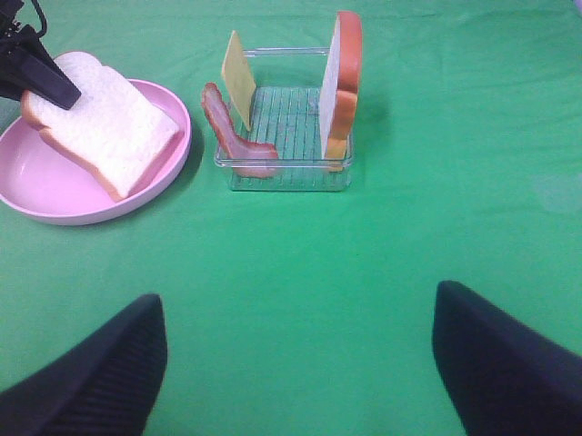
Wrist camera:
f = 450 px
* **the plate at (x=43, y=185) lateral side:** left
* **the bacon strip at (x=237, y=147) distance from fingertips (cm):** 36.6
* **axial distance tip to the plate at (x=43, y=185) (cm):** 36.2
